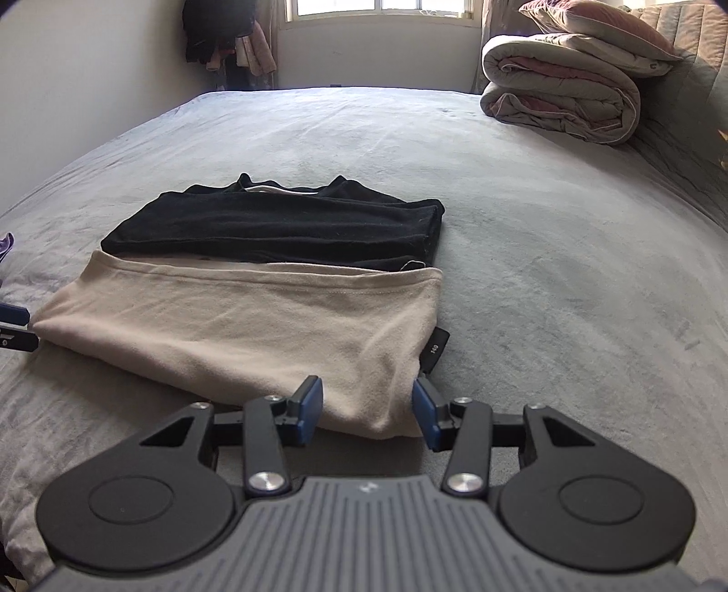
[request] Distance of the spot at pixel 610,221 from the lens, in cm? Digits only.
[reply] 37.1
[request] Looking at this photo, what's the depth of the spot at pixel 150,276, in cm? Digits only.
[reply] 29.3
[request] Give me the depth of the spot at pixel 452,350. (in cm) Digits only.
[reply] 22.8
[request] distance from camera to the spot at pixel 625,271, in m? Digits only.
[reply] 0.292
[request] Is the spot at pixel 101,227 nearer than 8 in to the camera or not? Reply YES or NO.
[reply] NO
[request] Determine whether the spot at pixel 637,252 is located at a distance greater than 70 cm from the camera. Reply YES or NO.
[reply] NO
